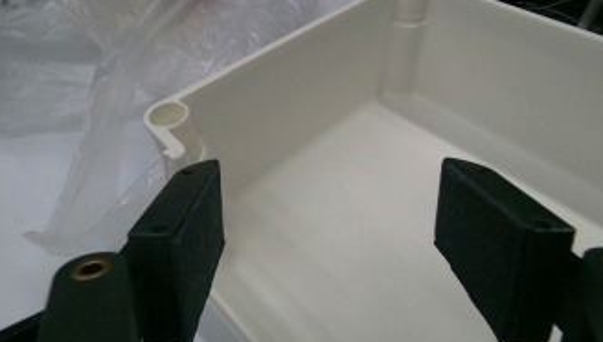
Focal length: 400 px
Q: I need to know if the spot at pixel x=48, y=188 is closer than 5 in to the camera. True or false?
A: false
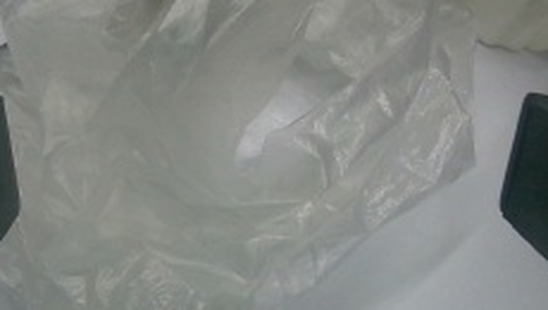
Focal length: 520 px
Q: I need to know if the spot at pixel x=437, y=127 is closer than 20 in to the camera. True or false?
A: true
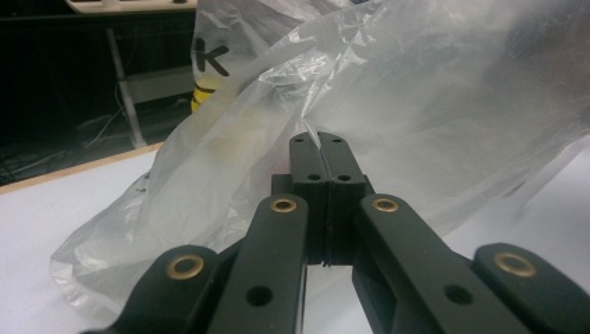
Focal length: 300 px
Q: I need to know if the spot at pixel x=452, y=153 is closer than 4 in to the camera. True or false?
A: false
